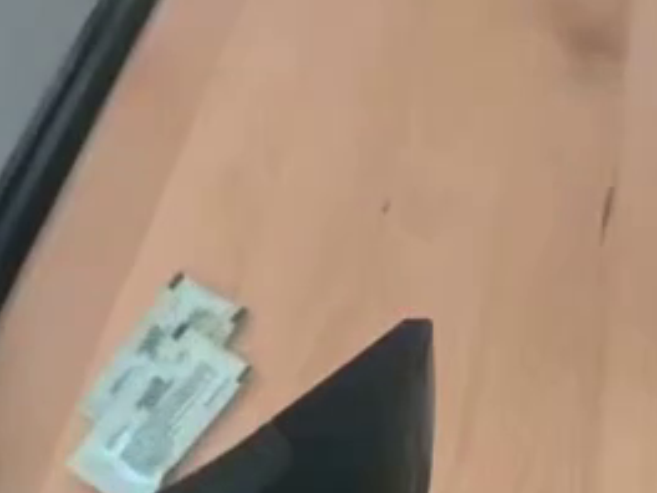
Compare pixel x=461, y=220 with pixel x=489, y=23: which one is closer to the camera?
A) pixel x=489, y=23
B) pixel x=461, y=220
B
Check whether the distance from the camera to pixel x=200, y=53 exceeds 0.92 m.
A) No
B) Yes
A
Give me the range from the camera to pixel x=386, y=68.
A) 0.372 m
B) 0.216 m
C) 0.073 m
D) 0.125 m
A
Which is nearer to the camera, would you say: pixel x=272, y=282 or pixel x=100, y=128?
A) pixel x=272, y=282
B) pixel x=100, y=128
A
Give an estimate of the distance between pixel x=100, y=128 and pixel x=489, y=23.
A) 0.184 m
B) 0.067 m
C) 0.111 m
A
Based on this photo, what's the distance between pixel x=272, y=282 and pixel x=426, y=245?
A) 0.015 m
B) 0.061 m
C) 0.007 m
D) 0.030 m
B
Looking at this photo, what's the depth of pixel x=426, y=245?
A) 0.666 m
B) 0.072 m
C) 0.151 m
D) 0.317 m
D
